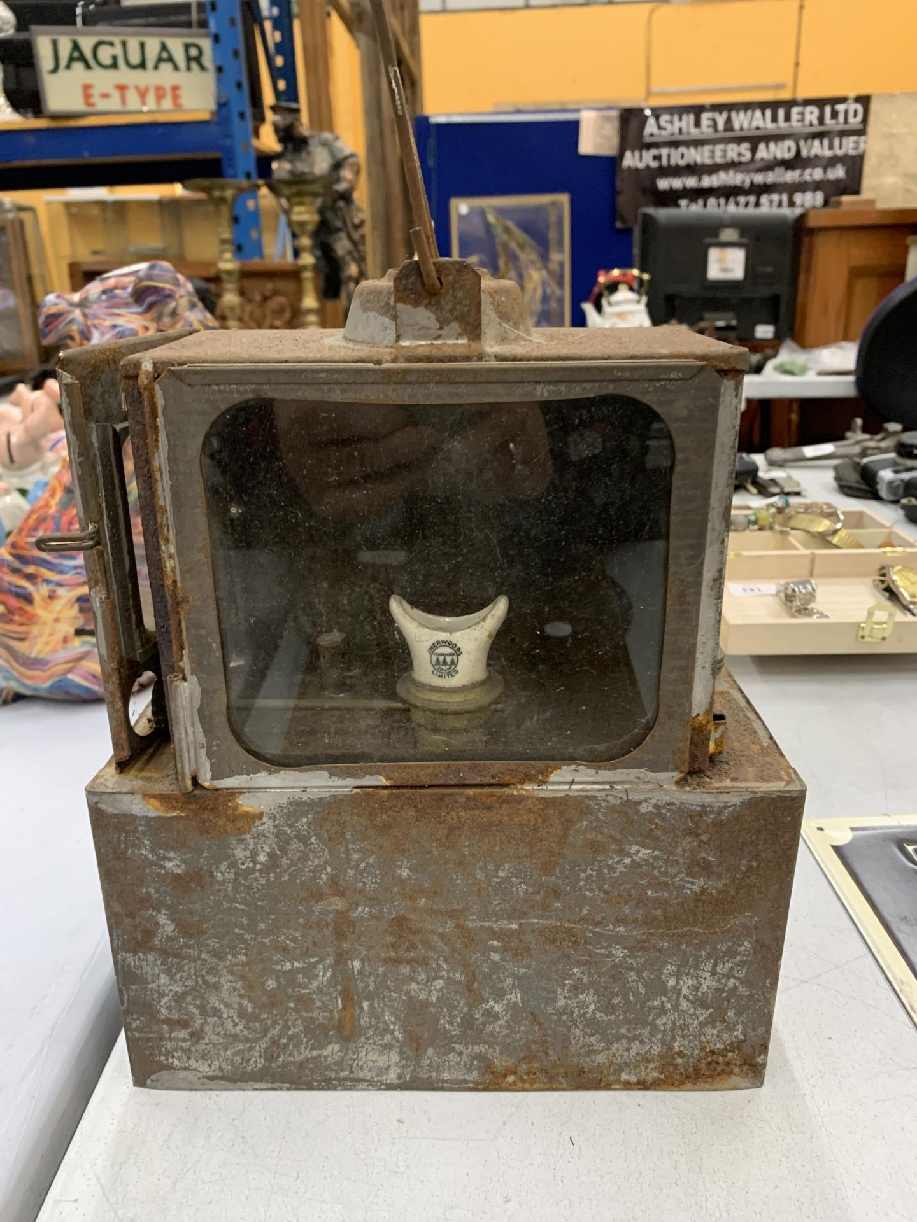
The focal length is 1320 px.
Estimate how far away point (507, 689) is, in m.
0.903
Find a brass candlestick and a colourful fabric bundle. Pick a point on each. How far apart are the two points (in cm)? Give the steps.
Brass candlestick: at (305, 232), depth ~ 177.6 cm
Colourful fabric bundle: at (123, 307), depth ~ 144.6 cm
Gap in the image plane ~ 23.7 cm
Depth gap = 177.6 - 144.6 = 33.0 cm
Straight-line distance = sqrt(gap in the image plane**2 + depth gap**2) = sqrt(23.7**2 + 33.0**2) = 40.6 cm
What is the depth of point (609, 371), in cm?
79.8
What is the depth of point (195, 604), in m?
0.830
